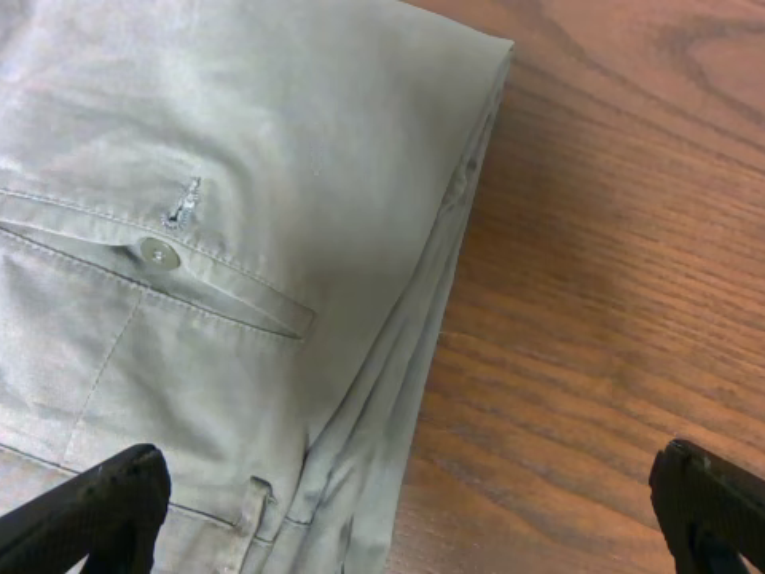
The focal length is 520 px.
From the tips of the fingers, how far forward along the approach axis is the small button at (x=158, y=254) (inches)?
About 4 inches

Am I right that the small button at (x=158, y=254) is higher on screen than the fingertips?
Yes

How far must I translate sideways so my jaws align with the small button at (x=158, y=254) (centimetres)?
9 centimetres to the left

